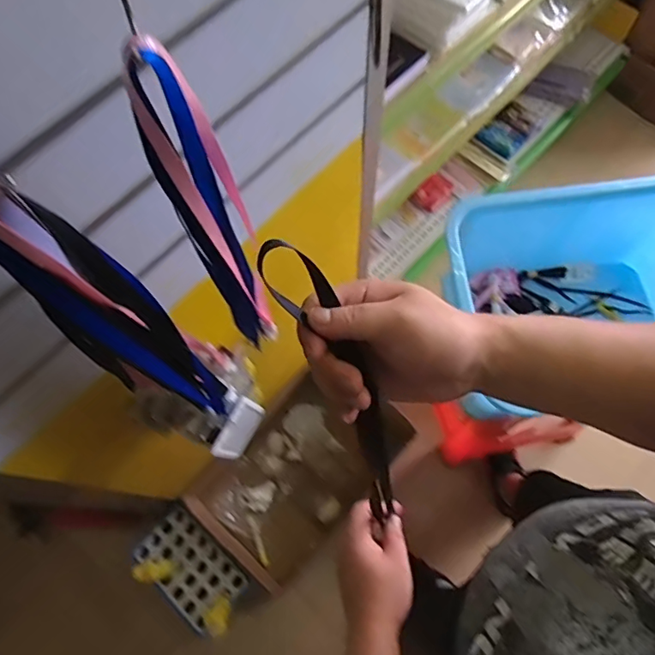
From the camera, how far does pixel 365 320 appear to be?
0.297 meters

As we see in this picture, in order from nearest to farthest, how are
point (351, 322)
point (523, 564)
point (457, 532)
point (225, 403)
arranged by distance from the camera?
point (351, 322) < point (523, 564) < point (225, 403) < point (457, 532)

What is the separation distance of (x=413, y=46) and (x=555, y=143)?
1.221 metres

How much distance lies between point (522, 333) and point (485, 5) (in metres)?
0.825

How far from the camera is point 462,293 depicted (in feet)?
2.524

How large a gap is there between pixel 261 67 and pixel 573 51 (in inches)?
62.30

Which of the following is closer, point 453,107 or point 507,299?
point 507,299

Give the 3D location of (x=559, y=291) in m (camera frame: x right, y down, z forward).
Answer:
(0.462, -0.071, 1.029)

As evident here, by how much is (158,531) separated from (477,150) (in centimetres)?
135.4

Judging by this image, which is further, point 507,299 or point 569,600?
point 507,299

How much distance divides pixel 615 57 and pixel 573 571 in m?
1.884

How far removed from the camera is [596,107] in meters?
1.807

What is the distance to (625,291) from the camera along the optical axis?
1.031 m

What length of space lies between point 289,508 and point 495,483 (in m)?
0.552

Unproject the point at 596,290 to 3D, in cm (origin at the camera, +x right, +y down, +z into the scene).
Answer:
(53.8, -7.5, 103.3)

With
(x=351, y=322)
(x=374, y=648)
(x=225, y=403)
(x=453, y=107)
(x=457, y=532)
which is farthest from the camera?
(x=457, y=532)

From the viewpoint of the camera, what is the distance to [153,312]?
457 millimetres

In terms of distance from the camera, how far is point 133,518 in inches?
42.42

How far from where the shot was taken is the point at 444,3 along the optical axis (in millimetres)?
806

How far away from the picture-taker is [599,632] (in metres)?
0.289

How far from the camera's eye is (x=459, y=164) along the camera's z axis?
4.974ft

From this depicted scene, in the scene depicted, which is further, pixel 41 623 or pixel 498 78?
pixel 41 623

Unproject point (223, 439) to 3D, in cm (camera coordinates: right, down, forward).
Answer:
(-14.2, 15.3, 70.4)
